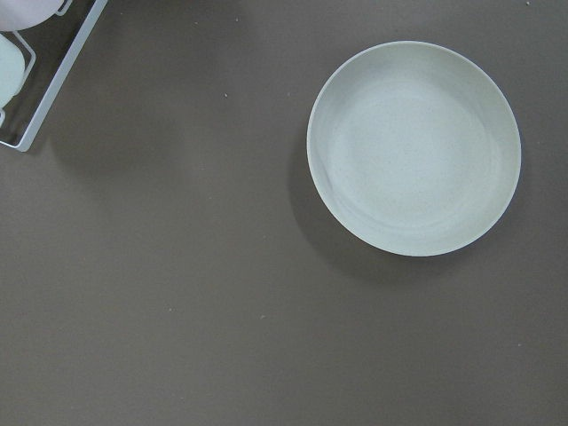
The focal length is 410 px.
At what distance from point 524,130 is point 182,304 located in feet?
1.171

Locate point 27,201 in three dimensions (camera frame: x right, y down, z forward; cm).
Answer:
(-22.0, -1.2, 35.2)

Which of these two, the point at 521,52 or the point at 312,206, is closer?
the point at 312,206

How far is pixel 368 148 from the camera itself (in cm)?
37.9

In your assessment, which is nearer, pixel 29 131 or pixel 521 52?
pixel 29 131

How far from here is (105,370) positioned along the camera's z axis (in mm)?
344

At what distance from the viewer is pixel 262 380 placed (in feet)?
1.159

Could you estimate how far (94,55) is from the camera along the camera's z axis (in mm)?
369

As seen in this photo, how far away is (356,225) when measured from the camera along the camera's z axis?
36.1 centimetres

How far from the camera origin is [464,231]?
1.203ft

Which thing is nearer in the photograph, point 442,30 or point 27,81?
point 27,81

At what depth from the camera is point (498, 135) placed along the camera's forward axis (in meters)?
0.378

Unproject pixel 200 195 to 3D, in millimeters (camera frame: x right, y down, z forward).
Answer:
(-74, -17, 365)

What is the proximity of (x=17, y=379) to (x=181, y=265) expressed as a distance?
0.161 m

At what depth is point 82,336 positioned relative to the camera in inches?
13.58

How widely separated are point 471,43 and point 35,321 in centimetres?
46.9

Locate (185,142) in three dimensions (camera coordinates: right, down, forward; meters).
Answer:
(-0.088, -0.065, 0.368)

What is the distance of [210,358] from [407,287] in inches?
7.22

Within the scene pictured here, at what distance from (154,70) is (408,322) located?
32.1 centimetres

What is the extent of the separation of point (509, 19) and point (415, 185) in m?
0.197

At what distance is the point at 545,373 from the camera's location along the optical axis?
373mm
